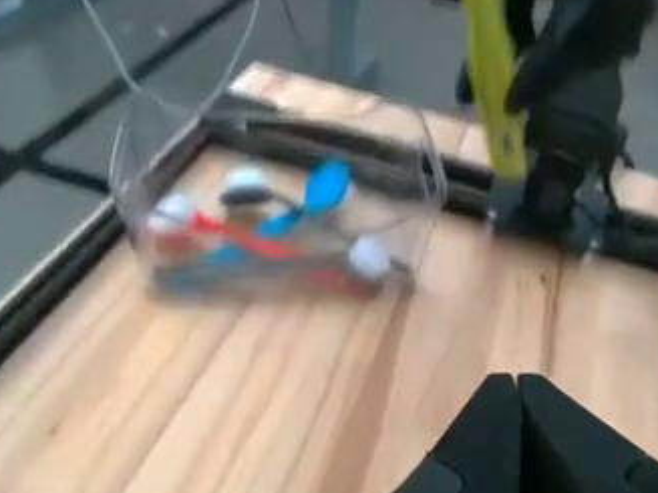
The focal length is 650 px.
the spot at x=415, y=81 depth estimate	266.4 centimeters
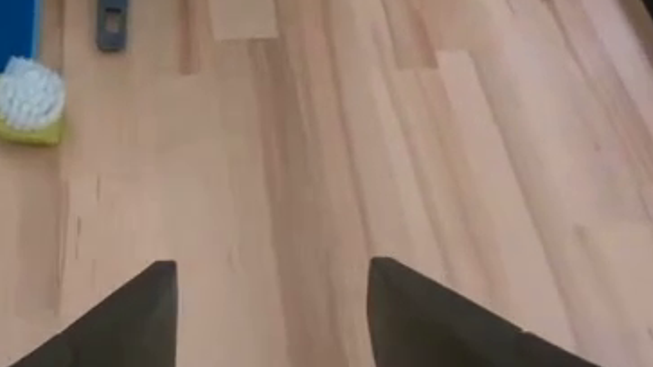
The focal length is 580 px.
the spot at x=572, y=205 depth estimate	35.2 centimeters
